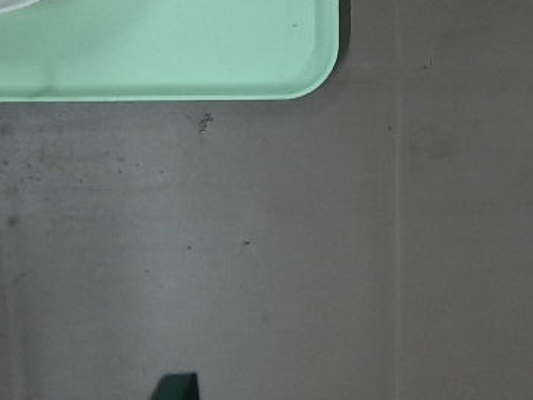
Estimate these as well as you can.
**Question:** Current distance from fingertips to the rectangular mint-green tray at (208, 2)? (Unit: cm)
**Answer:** Around 31.8 centimeters to the rectangular mint-green tray.

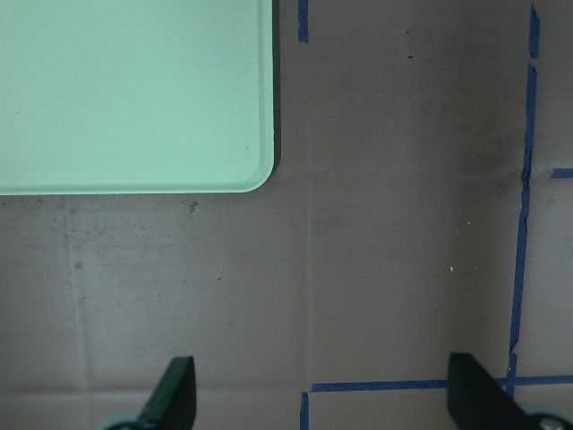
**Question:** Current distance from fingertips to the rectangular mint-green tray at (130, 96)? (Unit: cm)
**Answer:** Around 35.5 centimeters to the rectangular mint-green tray.

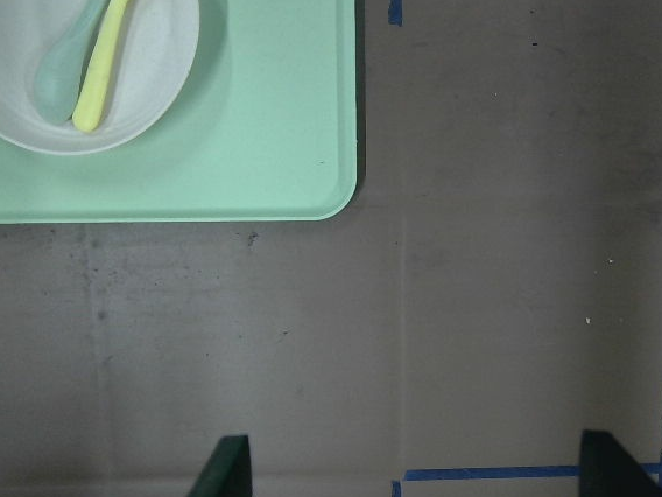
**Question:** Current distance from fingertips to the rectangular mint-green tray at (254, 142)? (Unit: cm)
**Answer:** Around 31.8 centimeters to the rectangular mint-green tray.

